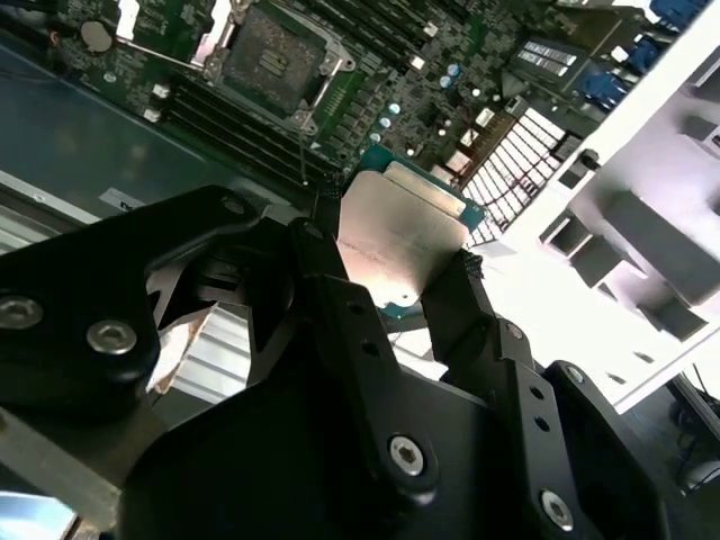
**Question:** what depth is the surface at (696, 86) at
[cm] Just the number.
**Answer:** 33.0

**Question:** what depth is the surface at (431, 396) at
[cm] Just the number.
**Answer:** 8.4

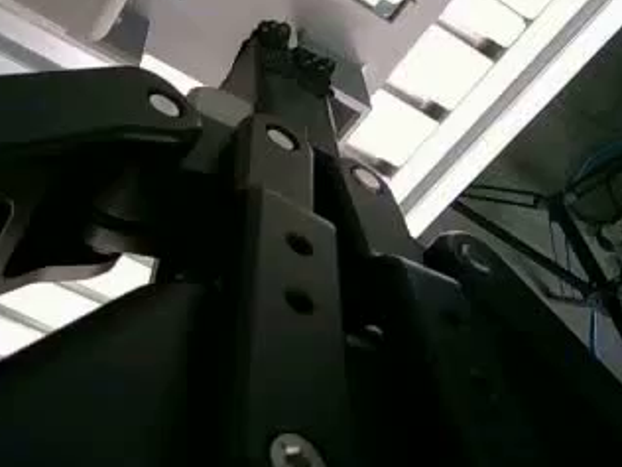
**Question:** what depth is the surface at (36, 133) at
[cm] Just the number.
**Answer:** 9.2

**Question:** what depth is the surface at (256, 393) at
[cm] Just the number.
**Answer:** 7.2

